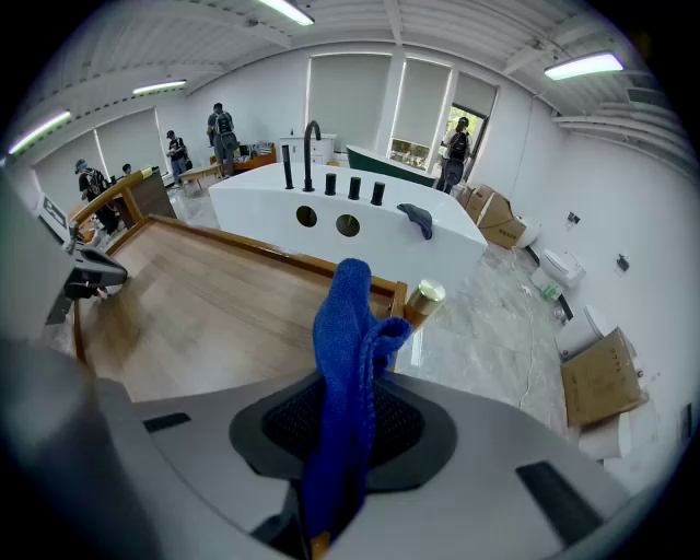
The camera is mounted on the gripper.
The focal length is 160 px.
**Question:** The spot at pixel x=305, y=313 nearer to the lens than the blue cloth at x=348, y=329? Yes or no?
**Answer:** No.

**Question:** The spot at pixel x=328, y=340 and the spot at pixel x=433, y=201: which of them is farther from the lens?
**Answer:** spot at pixel x=433, y=201

**Question:** Distance of the spot at pixel x=427, y=185 from the lens, in cm? Just the number.
**Answer:** 171.8

**Question:** If you measured from the camera, would the spot at pixel x=421, y=291 or the spot at pixel x=496, y=271 be closer?
**Answer:** spot at pixel x=421, y=291

**Question:** what is distance between the blue cloth at x=348, y=329 and the spot at pixel x=496, y=271
(in cm) Just the number.
**Answer:** 214.5

**Question:** What distance separates the spot at pixel x=209, y=354 from the camera, in cm? Just the number.
**Answer:** 11.4

